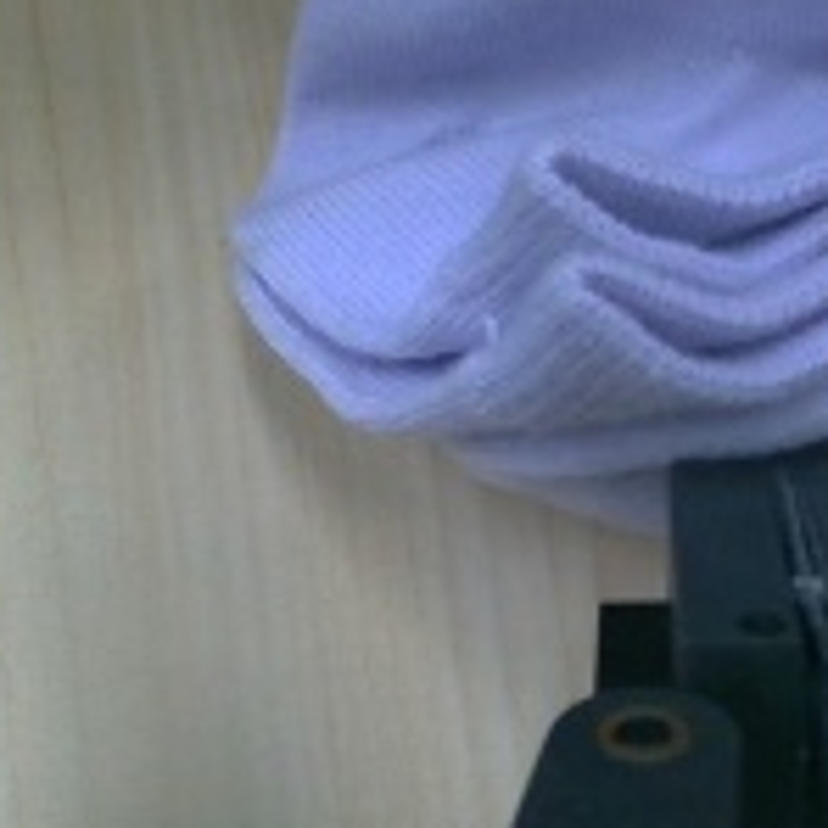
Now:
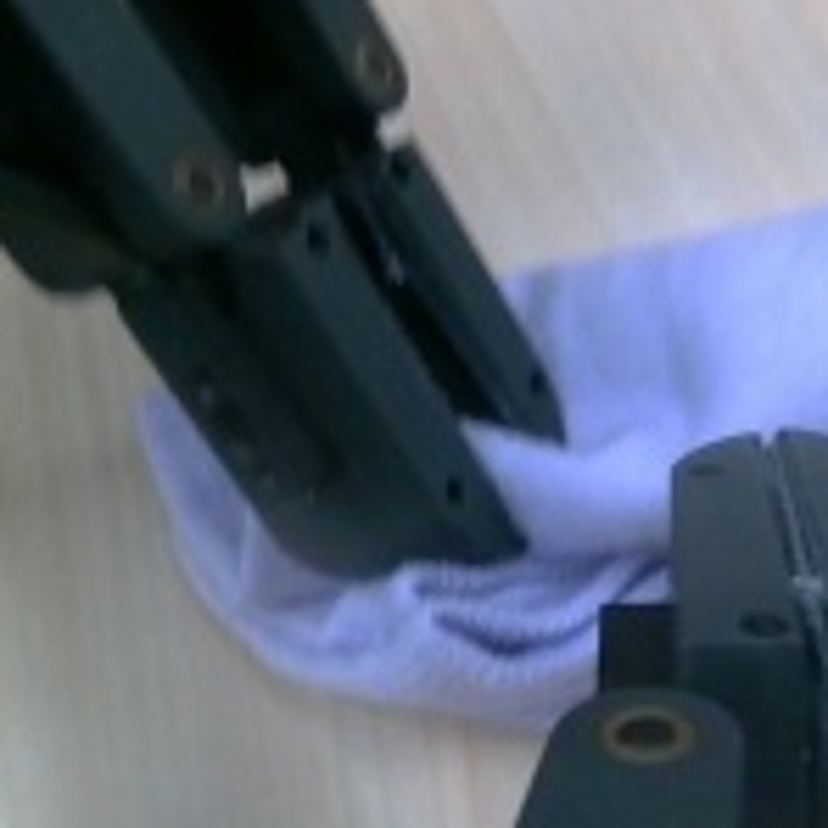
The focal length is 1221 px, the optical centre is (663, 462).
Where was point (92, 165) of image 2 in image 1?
moved
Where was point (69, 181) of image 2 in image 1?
moved
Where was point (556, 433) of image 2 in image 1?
moved
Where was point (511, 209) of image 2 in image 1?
out of view
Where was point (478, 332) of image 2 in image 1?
moved
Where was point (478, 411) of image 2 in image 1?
moved
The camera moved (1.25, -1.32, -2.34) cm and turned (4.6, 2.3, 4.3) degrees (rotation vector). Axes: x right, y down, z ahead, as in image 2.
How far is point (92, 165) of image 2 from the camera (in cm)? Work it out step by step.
Match in image 1: it moved, so can't triangulate
Depth by eye: about 9.5 cm
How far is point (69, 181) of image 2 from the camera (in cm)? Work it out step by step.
Match in image 1: it moved, so can't triangulate
Depth by eye: about 9.8 cm
